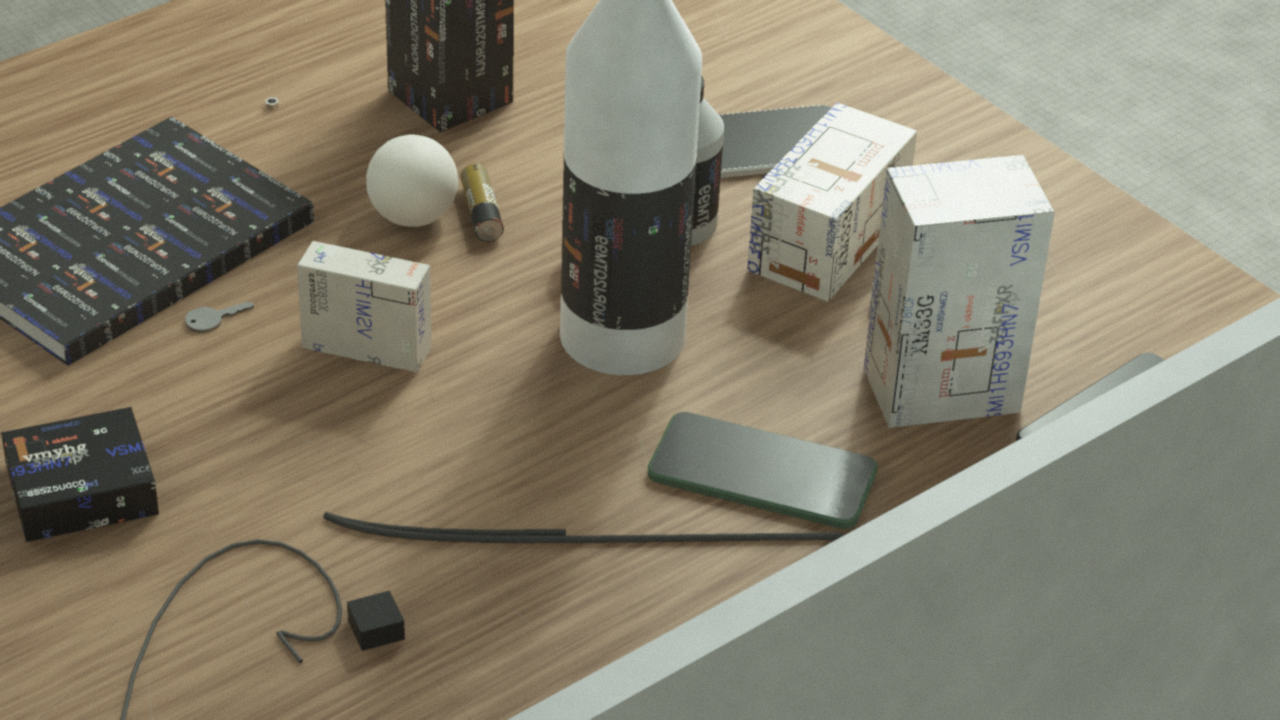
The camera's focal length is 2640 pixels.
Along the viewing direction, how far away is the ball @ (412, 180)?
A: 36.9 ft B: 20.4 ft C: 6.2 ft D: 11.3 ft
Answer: C
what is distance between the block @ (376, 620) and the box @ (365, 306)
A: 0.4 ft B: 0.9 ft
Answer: B
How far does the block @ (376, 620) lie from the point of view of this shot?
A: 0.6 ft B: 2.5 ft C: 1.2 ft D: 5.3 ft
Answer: D
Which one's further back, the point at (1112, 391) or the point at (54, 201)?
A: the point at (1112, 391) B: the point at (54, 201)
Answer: B
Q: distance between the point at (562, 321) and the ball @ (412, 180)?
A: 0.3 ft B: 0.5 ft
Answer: B
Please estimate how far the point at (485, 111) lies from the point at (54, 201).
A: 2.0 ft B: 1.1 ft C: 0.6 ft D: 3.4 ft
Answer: B
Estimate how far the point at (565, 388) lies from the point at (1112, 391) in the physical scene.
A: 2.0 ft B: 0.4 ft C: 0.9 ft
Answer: A
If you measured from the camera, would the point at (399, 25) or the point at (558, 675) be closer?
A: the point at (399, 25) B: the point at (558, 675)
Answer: B
